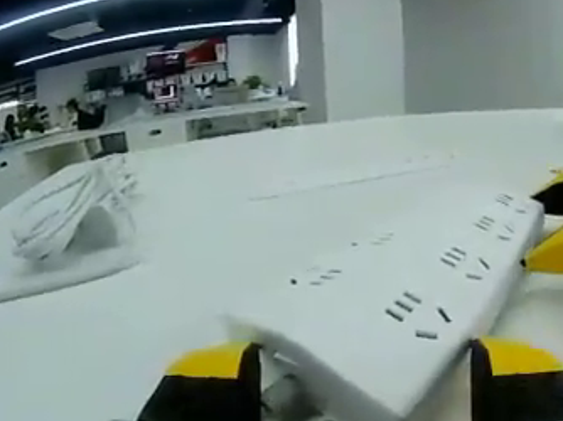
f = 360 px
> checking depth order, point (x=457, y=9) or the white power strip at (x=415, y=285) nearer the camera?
the white power strip at (x=415, y=285)
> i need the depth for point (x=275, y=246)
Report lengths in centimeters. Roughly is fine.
approx. 25 cm
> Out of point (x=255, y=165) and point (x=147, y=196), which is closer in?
point (x=147, y=196)
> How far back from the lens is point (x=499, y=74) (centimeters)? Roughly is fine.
approx. 237 cm
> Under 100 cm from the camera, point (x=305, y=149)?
yes
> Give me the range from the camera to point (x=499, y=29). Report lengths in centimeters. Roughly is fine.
approx. 224 cm
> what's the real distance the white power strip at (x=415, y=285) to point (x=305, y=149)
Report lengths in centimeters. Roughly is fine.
approx. 45 cm
